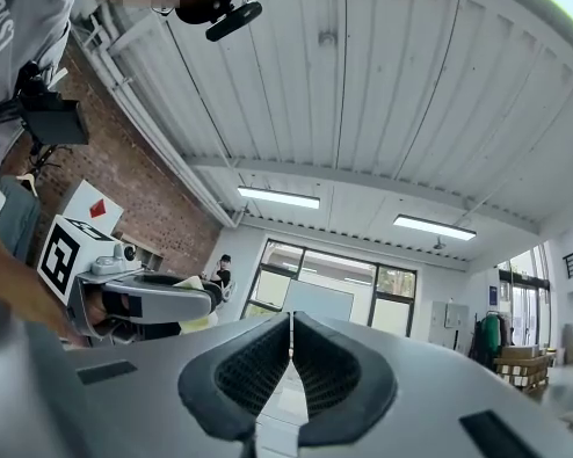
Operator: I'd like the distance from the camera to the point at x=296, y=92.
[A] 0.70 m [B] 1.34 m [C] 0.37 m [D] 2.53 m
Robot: B
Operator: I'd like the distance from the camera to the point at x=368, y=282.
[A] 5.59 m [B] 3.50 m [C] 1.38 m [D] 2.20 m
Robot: B
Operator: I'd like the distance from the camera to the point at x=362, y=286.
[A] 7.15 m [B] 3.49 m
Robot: B
